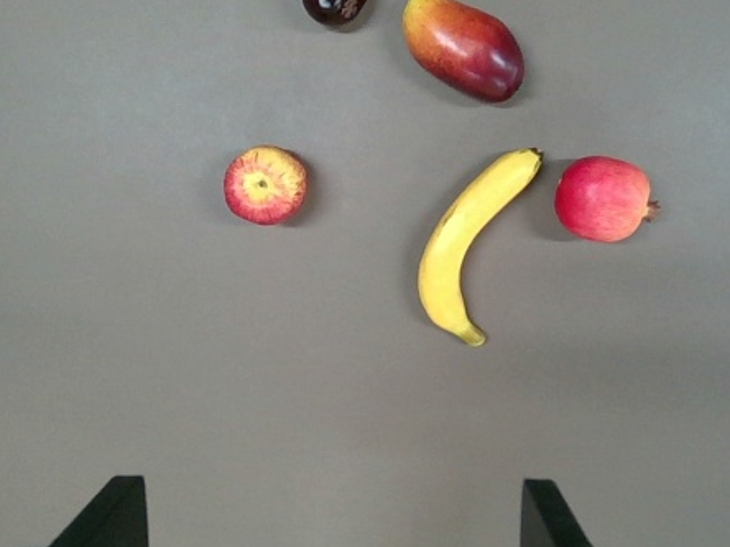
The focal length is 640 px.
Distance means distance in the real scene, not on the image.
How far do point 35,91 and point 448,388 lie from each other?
506 mm

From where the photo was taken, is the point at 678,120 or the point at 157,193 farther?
the point at 157,193

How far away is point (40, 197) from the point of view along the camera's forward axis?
0.649 metres

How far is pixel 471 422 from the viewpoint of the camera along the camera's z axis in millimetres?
640

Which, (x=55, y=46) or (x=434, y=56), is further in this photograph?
(x=55, y=46)

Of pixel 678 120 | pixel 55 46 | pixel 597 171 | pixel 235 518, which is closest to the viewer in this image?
pixel 597 171

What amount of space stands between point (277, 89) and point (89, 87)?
0.615ft

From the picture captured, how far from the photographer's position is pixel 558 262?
0.606m

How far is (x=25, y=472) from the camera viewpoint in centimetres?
70.2

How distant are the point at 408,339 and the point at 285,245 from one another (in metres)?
0.153

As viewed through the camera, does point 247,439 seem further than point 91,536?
Yes

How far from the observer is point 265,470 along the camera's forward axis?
2.205 ft

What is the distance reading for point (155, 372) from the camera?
667 millimetres

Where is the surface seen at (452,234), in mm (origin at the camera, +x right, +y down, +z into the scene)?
(79, -35, 572)

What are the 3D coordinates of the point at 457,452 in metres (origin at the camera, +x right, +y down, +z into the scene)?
(0.095, 0.182, 0.647)

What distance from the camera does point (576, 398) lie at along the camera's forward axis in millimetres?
625

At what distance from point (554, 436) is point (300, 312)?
28.3cm

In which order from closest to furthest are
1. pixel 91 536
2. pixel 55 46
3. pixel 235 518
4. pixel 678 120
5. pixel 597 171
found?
pixel 91 536
pixel 597 171
pixel 678 120
pixel 55 46
pixel 235 518

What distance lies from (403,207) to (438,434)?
232mm

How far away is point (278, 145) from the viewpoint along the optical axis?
0.617m

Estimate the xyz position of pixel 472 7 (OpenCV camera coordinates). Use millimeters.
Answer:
(93, -230, 548)

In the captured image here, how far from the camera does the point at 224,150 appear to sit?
623 millimetres

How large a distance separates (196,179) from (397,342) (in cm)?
25.5
